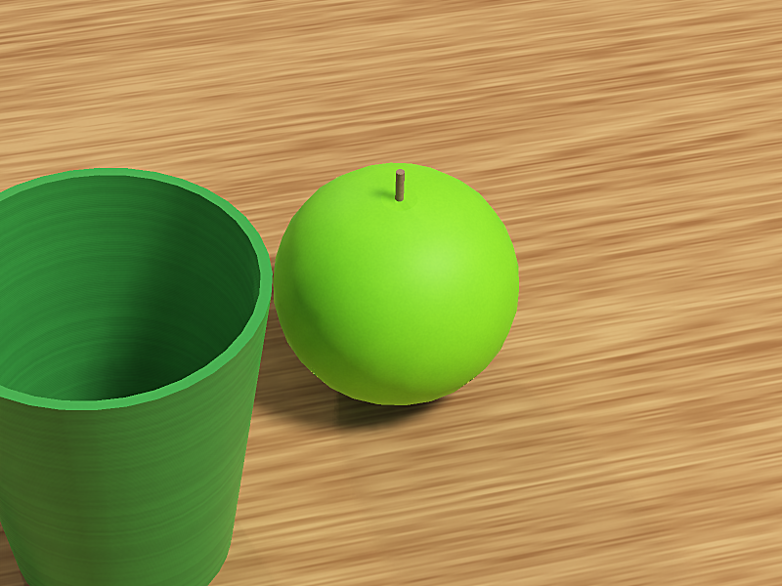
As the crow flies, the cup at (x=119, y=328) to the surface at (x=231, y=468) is 6.1cm.
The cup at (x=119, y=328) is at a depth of 55.8cm.
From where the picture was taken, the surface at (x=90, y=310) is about 55.3cm away.
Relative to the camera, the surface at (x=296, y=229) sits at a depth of 58.0cm.
